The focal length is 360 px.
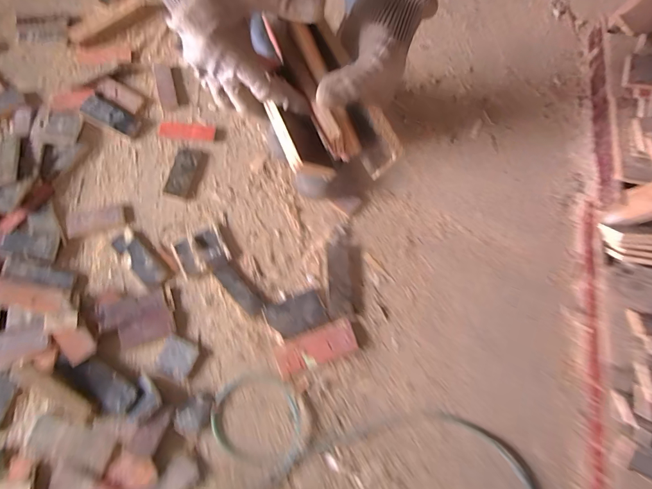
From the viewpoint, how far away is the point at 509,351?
0.879 m

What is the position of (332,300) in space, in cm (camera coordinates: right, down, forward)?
(1.5, 13.9, 90.8)

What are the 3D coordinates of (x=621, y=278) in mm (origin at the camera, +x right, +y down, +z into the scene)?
(709, 81, 872)

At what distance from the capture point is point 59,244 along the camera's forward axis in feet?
3.090

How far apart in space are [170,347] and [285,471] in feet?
1.299

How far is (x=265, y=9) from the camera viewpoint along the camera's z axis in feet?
0.930

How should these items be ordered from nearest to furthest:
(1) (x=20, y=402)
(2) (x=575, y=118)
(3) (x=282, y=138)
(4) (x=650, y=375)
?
(3) (x=282, y=138)
(4) (x=650, y=375)
(1) (x=20, y=402)
(2) (x=575, y=118)

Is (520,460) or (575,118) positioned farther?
(575,118)

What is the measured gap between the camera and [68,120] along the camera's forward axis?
104.3 centimetres

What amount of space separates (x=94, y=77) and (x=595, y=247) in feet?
4.837

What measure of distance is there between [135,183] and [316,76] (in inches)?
33.78

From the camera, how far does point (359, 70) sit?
1.023 feet

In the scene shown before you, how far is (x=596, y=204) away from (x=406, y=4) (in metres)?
0.889

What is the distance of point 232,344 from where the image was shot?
901 mm

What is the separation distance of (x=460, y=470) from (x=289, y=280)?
59.5 centimetres

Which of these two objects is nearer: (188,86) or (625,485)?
(625,485)

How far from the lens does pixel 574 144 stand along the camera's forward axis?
1012 mm

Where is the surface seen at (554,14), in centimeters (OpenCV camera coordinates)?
(71.4, -72.0, 113.6)

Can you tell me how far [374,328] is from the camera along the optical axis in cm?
91.1

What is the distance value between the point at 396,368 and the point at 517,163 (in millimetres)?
654

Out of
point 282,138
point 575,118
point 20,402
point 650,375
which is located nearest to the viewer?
point 282,138

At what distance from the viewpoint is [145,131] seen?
3.416 feet

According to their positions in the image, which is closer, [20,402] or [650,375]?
[650,375]
